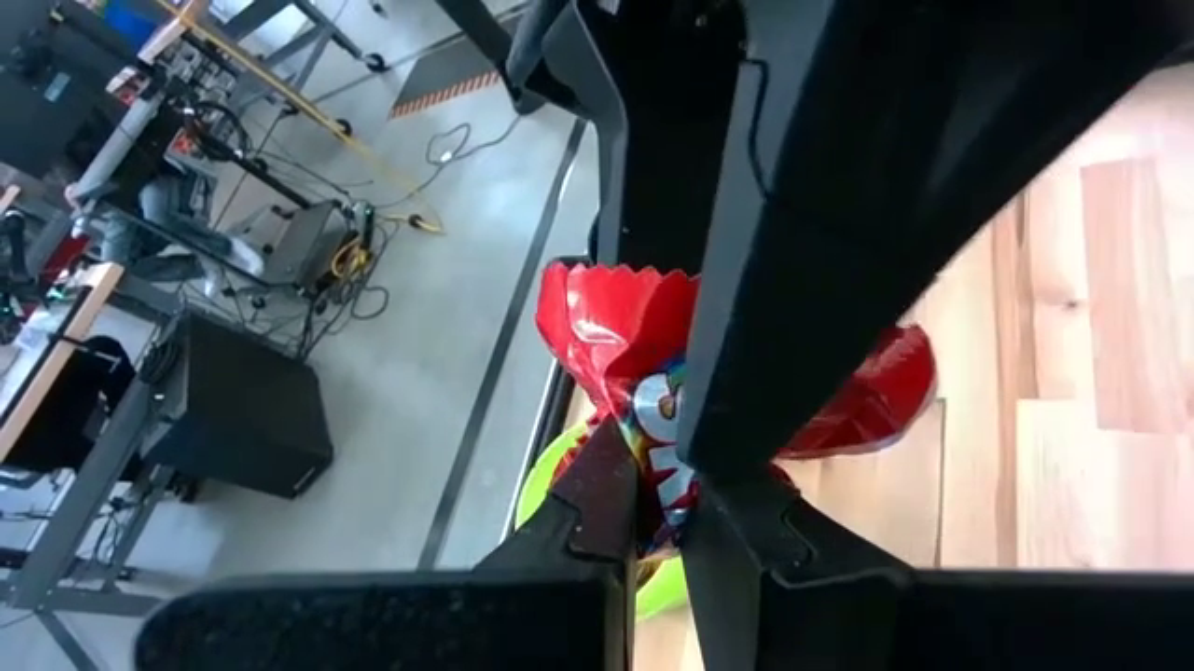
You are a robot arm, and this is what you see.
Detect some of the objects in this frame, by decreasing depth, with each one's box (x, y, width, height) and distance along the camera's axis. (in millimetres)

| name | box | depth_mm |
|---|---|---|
| yellow cable | [330, 237, 41, 43] | 2920 |
| black box | [142, 313, 192, 185] | 2086 |
| wooden desk | [0, 263, 123, 199] | 2064 |
| wooden desk | [634, 65, 560, 606] | 425 |

